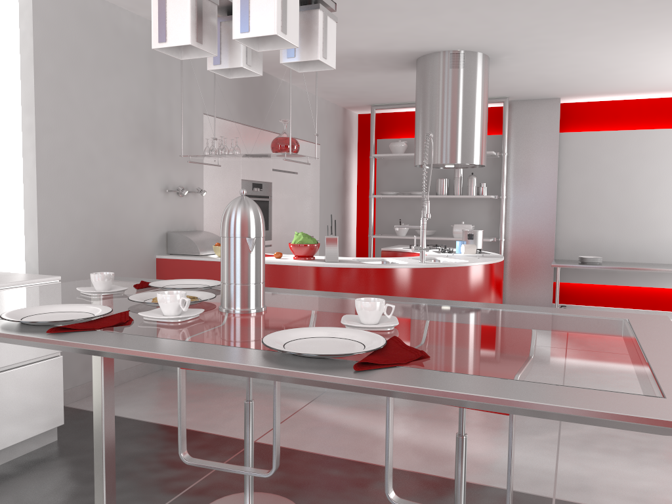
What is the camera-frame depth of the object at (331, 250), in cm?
406.2
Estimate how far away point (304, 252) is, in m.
4.157
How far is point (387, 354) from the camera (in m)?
0.951
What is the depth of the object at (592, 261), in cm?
651.9
